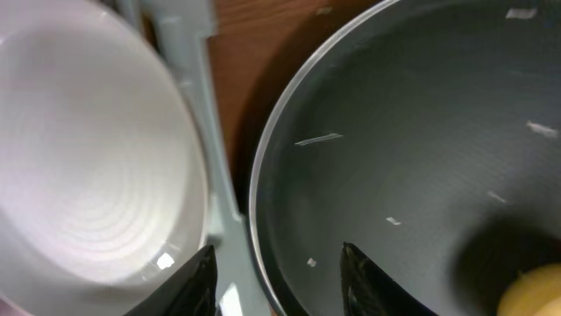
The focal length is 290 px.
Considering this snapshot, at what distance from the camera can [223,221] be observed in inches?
8.28

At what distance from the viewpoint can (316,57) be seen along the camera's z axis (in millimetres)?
213

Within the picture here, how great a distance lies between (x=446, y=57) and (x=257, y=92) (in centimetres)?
15.1

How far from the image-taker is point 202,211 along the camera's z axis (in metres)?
0.199

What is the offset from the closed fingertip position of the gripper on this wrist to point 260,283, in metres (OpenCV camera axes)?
(-0.017, 0.077, 0.158)

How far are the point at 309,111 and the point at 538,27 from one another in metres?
0.173

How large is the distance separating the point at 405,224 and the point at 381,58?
0.456 ft

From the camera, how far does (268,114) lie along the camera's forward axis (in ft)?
0.809

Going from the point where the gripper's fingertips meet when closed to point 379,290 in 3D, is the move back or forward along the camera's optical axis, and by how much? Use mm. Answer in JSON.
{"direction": "back", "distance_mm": 32}

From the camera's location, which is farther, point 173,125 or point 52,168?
point 52,168

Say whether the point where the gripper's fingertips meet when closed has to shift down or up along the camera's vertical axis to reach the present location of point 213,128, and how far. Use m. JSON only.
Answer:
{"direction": "up", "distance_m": 0.056}

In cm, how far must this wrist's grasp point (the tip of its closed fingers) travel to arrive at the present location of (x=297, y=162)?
15.6

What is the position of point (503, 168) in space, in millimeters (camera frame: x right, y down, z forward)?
(175, 7, 222)

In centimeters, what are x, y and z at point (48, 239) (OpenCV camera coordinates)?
(-18.8, 6.5, 22.8)

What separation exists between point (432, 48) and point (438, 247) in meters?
0.163

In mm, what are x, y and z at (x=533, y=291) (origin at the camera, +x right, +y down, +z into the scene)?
(193, 102, 216)

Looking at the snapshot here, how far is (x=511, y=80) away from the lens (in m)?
0.210

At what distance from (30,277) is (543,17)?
424mm

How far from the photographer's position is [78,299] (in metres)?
0.222

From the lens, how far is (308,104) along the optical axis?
23.4cm

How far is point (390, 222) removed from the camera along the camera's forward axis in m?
0.245

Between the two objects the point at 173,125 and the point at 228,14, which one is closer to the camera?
the point at 173,125

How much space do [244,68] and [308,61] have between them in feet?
0.194

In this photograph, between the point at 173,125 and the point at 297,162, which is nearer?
the point at 173,125

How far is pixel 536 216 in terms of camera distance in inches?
8.85
